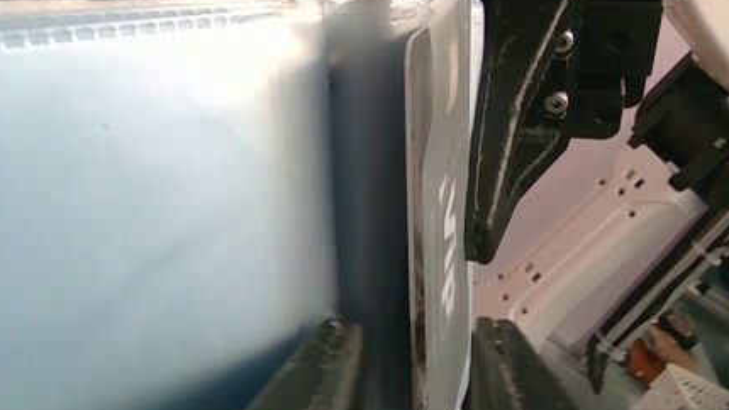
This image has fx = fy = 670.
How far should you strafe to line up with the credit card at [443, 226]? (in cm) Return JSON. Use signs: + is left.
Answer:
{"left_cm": -0.4}
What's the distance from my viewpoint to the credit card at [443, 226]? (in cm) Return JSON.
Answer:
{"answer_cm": 10.7}
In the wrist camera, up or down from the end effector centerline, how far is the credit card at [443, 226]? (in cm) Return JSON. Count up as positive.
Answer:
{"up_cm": 1.0}
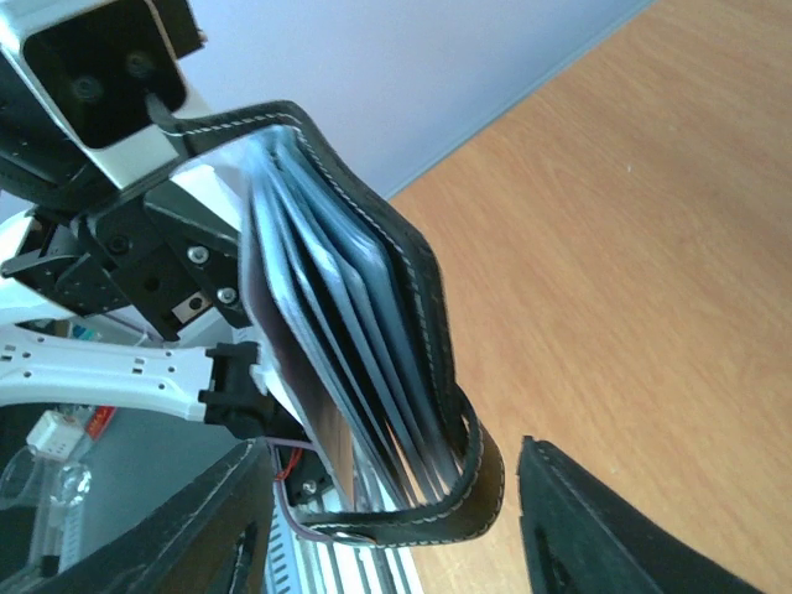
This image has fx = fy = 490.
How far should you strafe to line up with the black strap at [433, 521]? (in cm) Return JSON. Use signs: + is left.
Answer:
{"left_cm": -0.8}
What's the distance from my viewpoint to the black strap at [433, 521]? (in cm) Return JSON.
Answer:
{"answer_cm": 10.7}
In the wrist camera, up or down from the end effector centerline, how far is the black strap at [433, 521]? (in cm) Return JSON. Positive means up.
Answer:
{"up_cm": -2.0}
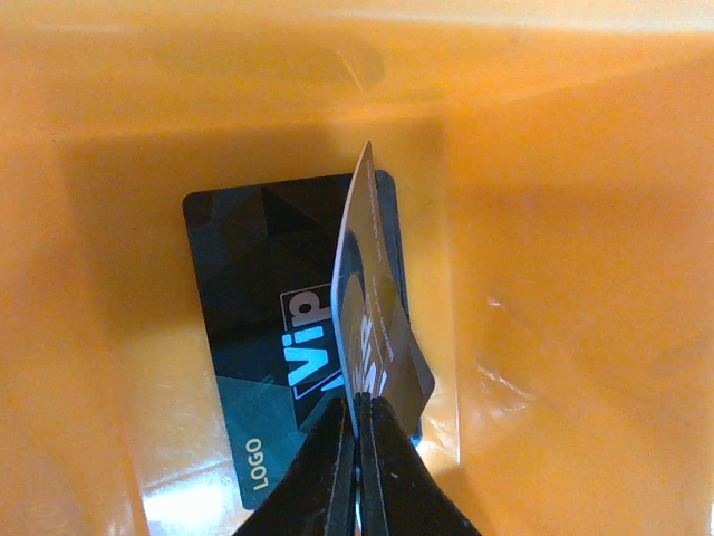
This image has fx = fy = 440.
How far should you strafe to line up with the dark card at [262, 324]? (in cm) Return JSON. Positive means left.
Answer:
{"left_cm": 2.5}
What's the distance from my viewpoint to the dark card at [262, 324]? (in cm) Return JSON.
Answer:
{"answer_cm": 11.6}
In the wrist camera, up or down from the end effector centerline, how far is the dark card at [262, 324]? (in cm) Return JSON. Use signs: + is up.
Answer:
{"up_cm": 0.7}
